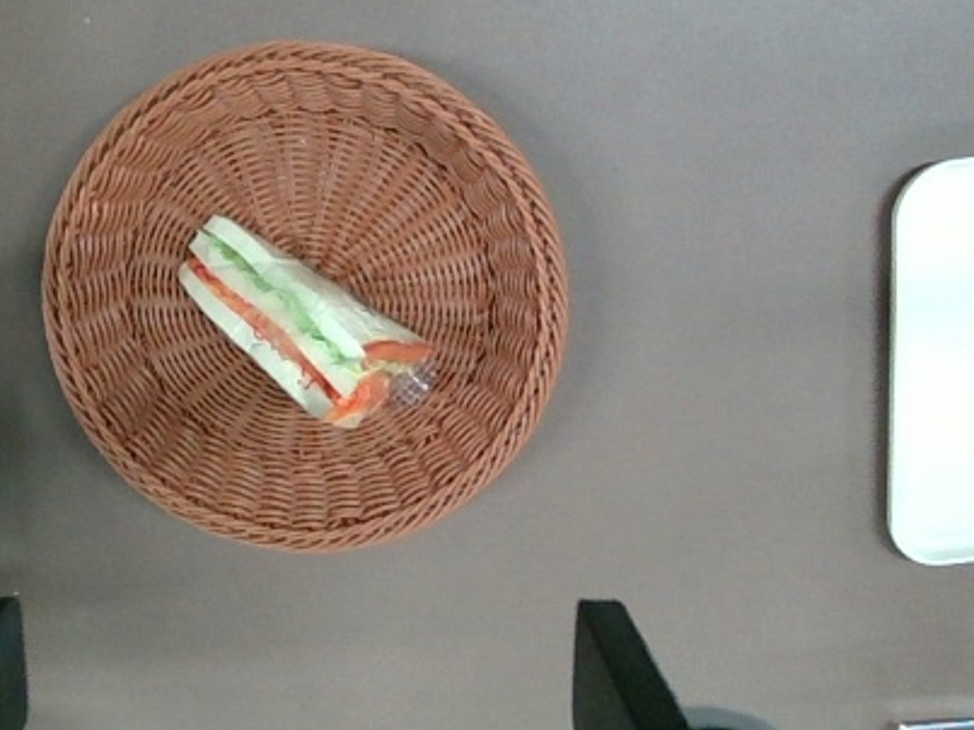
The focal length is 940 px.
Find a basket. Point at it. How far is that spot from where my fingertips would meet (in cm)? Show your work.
Where the fingertips would meet: at (306, 615), depth ≈ 16.3 cm
Basket: at (339, 151), depth ≈ 54.0 cm
Ahead = object depth - fingertip depth = 54.0 - 16.3 = 37.7 cm
Right of the fingertips ≈ -0.9 cm
Down from the fingertips ≈ -14.6 cm
Total distance = √(ahead² + right² + down²) = √(37.7² + (-0.9)² + (-14.6)²) = 40.4 cm
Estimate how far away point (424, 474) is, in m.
0.564
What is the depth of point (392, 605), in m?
0.632
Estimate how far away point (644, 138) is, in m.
0.552
